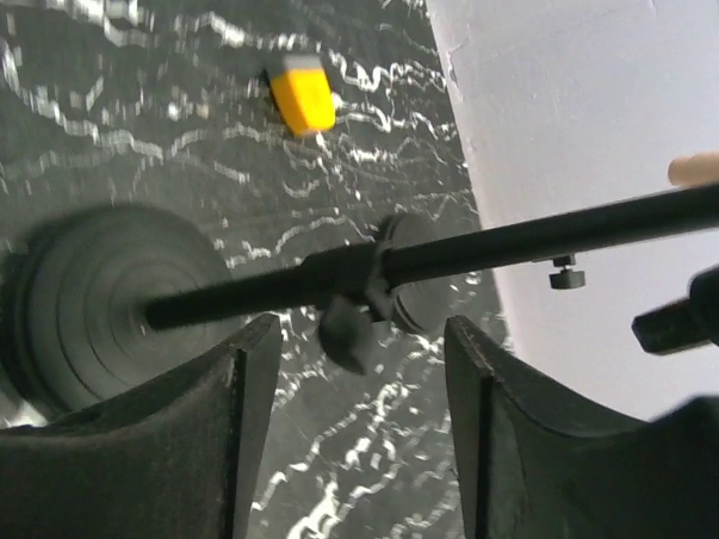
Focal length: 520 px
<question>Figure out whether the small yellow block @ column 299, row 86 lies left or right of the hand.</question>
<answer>left</answer>
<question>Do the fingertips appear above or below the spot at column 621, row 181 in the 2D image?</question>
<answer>below</answer>
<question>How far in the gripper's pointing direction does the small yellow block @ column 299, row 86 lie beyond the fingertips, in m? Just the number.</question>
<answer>0.243</answer>
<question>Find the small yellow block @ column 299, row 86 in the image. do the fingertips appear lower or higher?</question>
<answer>lower</answer>
